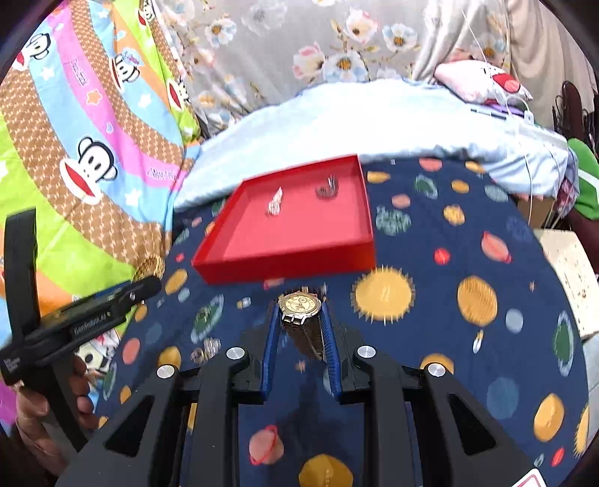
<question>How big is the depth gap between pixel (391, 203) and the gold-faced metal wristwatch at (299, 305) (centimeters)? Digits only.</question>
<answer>22.0</answer>
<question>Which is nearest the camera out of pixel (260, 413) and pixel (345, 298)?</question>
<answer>pixel (260, 413)</answer>
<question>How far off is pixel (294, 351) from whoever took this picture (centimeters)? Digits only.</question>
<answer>22.6</answer>
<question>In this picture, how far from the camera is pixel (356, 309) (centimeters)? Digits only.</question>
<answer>23.6</answer>
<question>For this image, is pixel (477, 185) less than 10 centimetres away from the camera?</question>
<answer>No</answer>
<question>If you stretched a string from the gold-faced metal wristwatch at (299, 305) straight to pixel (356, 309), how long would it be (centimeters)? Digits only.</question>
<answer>13.7</answer>
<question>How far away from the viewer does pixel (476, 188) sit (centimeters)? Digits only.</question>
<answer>30.3</answer>
